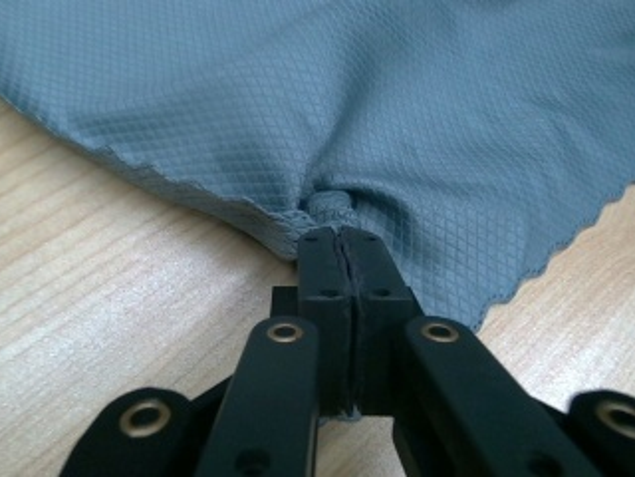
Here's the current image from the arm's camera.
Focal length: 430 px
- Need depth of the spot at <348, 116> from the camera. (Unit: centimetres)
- 13.0 cm
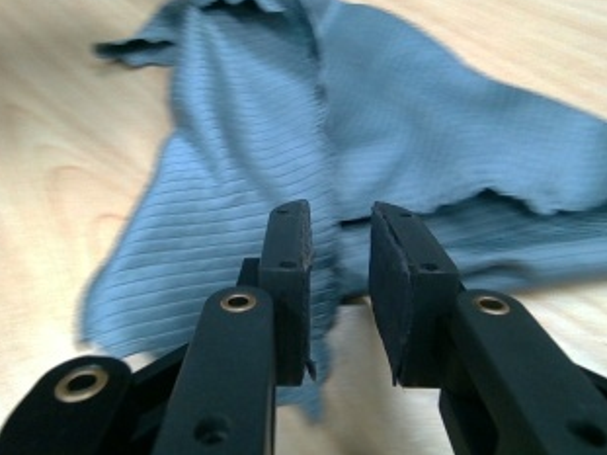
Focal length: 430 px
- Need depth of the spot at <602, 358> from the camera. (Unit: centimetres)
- 10.3 cm
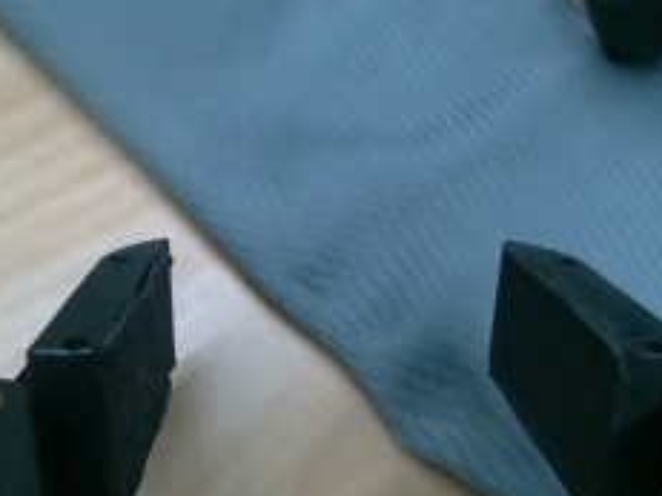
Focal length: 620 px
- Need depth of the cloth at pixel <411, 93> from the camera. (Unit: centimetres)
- 15.0 cm
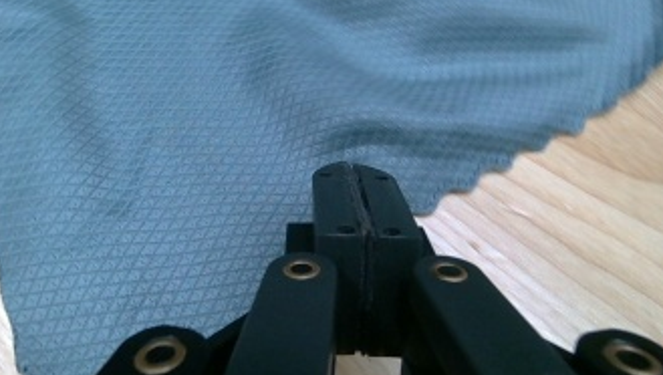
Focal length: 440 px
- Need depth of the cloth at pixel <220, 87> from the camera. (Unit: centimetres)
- 12.6 cm
